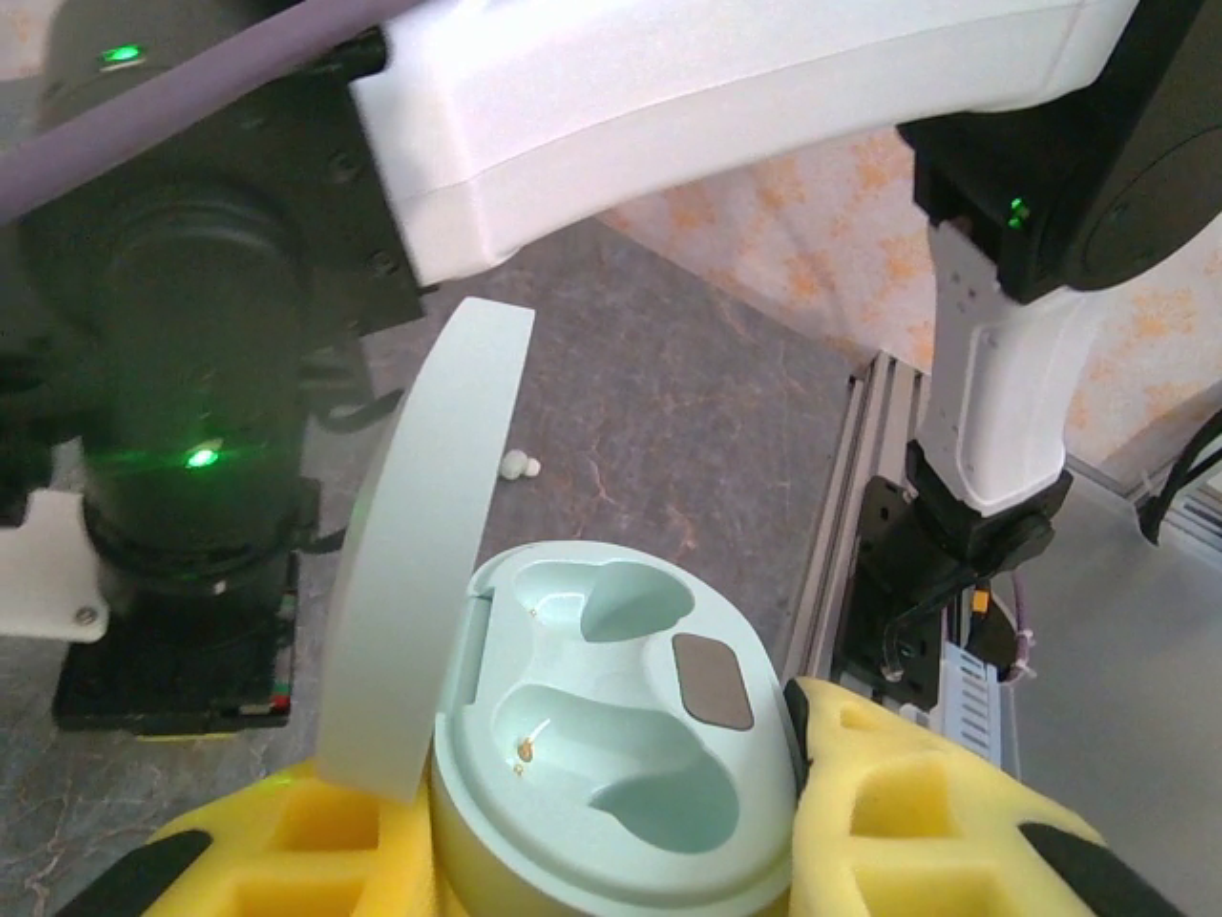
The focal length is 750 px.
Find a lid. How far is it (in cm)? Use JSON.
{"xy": [396, 612], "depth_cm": 5.9}
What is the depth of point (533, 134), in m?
0.150
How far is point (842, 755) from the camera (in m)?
0.071
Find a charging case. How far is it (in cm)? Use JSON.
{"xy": [596, 705], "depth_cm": 7.9}
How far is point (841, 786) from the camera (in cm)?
6.6
